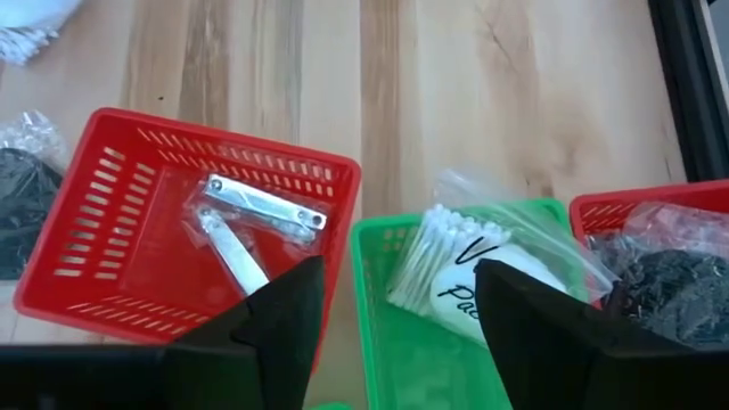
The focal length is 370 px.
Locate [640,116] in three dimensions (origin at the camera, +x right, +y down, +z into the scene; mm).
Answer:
(201, -66, 267)

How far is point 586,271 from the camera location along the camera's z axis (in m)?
0.174

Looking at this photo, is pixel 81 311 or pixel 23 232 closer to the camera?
pixel 81 311

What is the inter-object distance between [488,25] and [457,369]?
0.250 metres

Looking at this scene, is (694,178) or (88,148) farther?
(694,178)

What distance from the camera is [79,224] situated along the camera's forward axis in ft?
0.662

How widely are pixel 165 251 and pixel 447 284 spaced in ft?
0.589

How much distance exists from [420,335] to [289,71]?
0.207 meters

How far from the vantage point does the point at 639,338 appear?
0.198 feet

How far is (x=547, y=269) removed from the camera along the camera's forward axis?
0.570 feet

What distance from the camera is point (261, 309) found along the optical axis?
2.79 inches

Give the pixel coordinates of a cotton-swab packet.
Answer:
(467, 268)

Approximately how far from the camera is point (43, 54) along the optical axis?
0.274 m

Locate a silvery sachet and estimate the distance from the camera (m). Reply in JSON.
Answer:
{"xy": [256, 205], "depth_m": 0.237}

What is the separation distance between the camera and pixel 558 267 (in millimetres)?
175

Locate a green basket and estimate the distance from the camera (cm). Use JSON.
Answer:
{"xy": [382, 256], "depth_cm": 21.6}

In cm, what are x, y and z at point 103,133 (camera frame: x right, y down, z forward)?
(-14.7, -4.1, 20.5)

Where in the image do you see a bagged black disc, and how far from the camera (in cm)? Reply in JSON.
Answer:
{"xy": [666, 279], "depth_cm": 19.8}

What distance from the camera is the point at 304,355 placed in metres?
0.084

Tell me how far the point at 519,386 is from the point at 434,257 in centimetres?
11.0

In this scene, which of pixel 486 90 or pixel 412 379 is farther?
pixel 486 90
